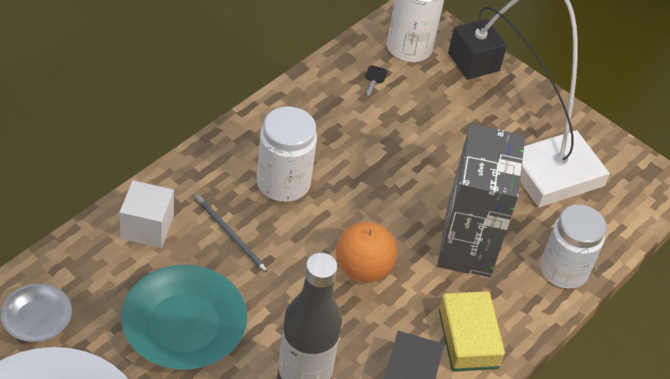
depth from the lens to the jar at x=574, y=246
Approx. 1.49 meters
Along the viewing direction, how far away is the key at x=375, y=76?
Approx. 1.74 meters
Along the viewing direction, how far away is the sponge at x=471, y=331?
Approx. 1.45 meters
